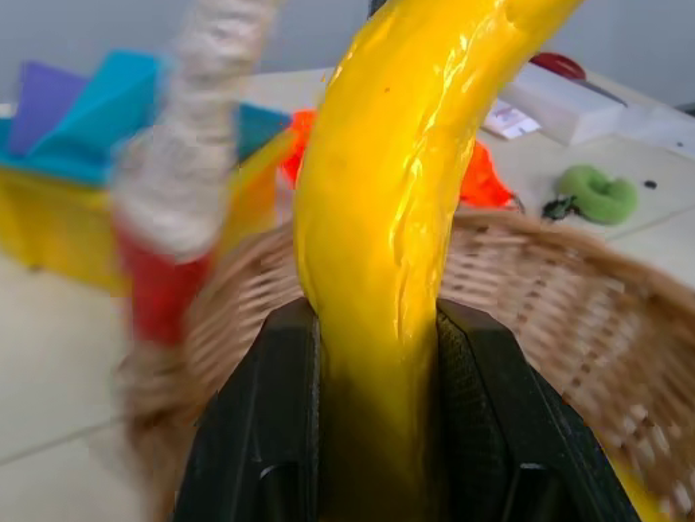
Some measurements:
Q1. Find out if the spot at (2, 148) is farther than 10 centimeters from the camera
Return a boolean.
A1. true

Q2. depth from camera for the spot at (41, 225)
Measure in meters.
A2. I'd estimate 0.282 meters.

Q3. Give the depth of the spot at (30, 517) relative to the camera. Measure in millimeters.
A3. Its depth is about 201 millimeters.

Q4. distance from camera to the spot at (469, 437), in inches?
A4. That's 2.6 inches.

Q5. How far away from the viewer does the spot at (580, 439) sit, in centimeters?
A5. Maybe 6.2 centimeters.

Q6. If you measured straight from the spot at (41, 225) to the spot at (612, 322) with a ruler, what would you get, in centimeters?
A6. That's roughly 28.5 centimeters.

